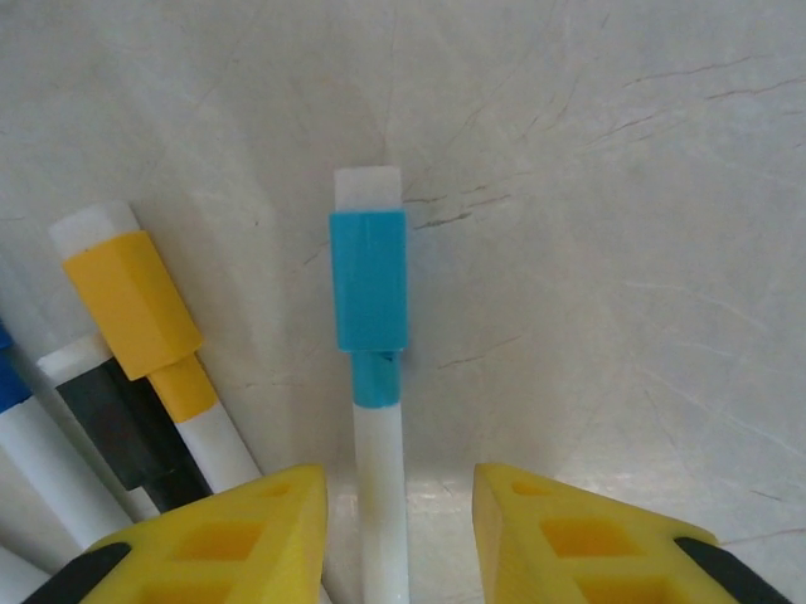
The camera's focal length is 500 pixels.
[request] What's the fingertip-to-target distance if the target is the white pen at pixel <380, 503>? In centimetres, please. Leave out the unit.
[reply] 0.4
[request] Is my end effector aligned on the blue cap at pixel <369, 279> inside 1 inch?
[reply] Nope
